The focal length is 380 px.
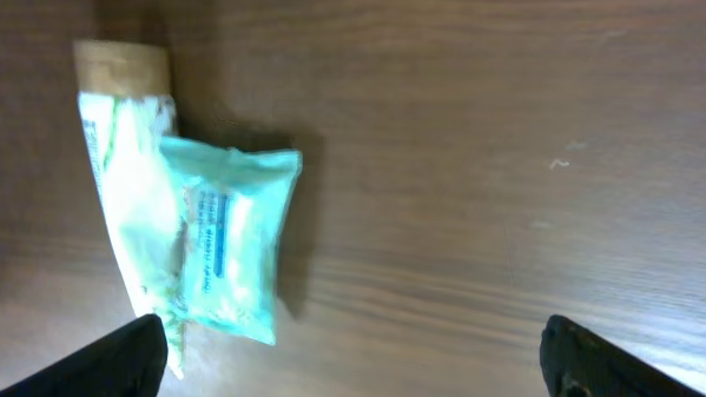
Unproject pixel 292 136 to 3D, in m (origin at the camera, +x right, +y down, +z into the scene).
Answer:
(-0.036, -0.038, 0.231)

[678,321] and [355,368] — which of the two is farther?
[355,368]

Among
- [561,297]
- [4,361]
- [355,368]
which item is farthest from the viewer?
[4,361]

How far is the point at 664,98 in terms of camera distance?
0.174 metres

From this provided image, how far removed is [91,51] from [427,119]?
184mm

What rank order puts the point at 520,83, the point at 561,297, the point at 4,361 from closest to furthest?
the point at 520,83
the point at 561,297
the point at 4,361

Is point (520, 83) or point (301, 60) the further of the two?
point (301, 60)

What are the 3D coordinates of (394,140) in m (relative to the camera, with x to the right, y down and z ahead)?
(0.023, -0.032, 0.215)

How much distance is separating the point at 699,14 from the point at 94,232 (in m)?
0.396

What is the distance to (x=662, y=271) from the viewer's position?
19.2 cm

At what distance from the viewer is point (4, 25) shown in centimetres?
27.5

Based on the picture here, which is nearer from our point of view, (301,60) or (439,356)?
(301,60)

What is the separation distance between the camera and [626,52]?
173 millimetres

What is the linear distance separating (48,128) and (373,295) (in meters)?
0.276

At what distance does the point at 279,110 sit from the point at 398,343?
0.543 feet

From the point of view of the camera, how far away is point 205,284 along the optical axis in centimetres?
22.5

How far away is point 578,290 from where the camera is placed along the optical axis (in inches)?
8.13

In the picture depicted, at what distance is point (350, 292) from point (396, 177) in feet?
0.272

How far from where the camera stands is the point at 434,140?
0.208 meters

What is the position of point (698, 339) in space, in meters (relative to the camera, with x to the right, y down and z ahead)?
(0.176, 0.072, 0.196)

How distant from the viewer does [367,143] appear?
0.219 m

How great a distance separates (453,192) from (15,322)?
433mm

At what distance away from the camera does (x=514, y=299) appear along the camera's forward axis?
0.218 meters
